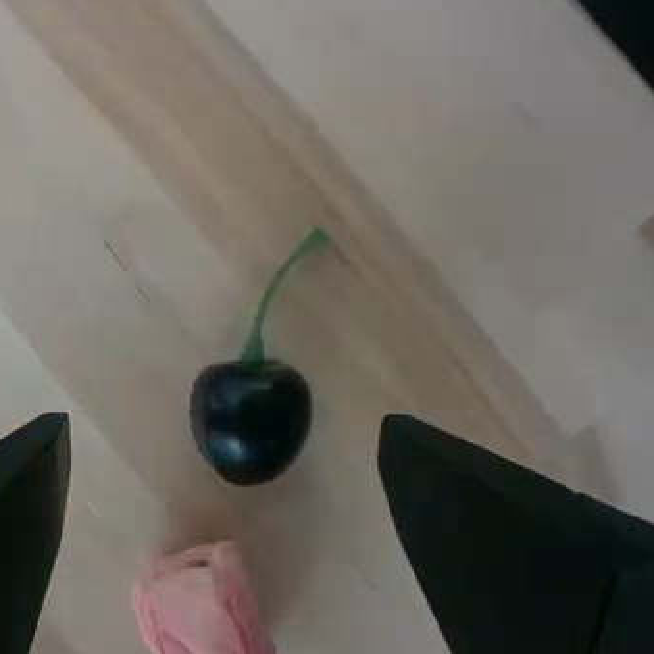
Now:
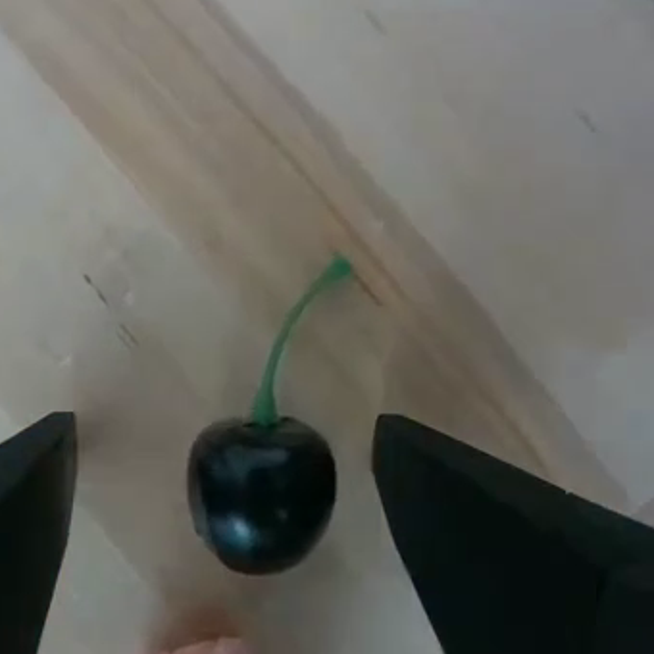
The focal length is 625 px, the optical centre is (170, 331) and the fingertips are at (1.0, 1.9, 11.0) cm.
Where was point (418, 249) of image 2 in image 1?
[383, 220]
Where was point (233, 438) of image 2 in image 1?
[228, 375]
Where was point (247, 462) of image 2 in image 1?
[239, 393]
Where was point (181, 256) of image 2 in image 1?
[185, 227]
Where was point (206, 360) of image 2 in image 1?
[205, 312]
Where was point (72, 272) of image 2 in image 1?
[93, 239]
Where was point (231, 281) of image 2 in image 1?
[227, 246]
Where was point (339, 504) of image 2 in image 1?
[316, 429]
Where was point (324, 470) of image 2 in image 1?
[301, 398]
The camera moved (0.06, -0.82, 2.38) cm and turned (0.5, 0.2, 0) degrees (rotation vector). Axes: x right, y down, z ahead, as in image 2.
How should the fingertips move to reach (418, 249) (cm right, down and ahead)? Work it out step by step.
In image 1: (383, 220)
Lens distortion: small
Without the rotation = (383, 220) rotated by (-0.5, -0.2, 0) degrees = (380, 226)
Shift in x = 380 - 418 = -38 px
Pixels from centre = 380 - 170 = 210 px
Depth = (focal length * move right - pixels from centre * move ahead) / shift = (625 * 0.06 - 210 * 2.38) / (-38) = (37.5 - 499.8) / (-38) = -462.3 / (-38) = 12.2 cm
Right of the camera = (x - centre x) * depth / focal length = (418 - 170) * 12.2 / 625 = 4.8 cm
Down from the camera = (y - centre y) * depth / focal length = (249 - 331) * 12.2 / 625 = -1.6 cm
From the fingertips = (right, down, depth) - fingertips = (4.8, -1.6, 12.2) - (1.0, 1.9, 11.0) = (3.8, -3.5, 1.2) cm
Is that point where the fingertips would close? no
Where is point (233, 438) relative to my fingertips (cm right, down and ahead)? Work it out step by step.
In image 1: (228, 375)
Lens distortion: small
Without the rotation = (228, 375) rotated by (-0.5, -0.2, 0) degrees = (226, 380)
Shift in y = 380 - 438 = -58 px
Pixels from centre = 380 - 331 = 49 px
Depth = (focal length * move down - pixels from centre * move ahead) / shift = (625 * (-0.82) - 49 * 2.38) / (-58) = (-512.5 - 116.62) / (-58) = -629.12 / (-58) = 10.8 cm
Right of the camera = (x - centre x) * depth / focal length = (233 - 170) * 10.8 / 625 = 1.1 cm
Down from the camera = (y - centre y) * depth / focal length = (438 - 331) * 10.8 / 625 = 1.8 cm
From the fingertips = (right, down, depth) - fingertips = (1.1, 1.8, 10.8) - (1.0, 1.9, 11.0) = (0.1, -0.1, -0.2) cm
Is that point where the fingertips would close? yes
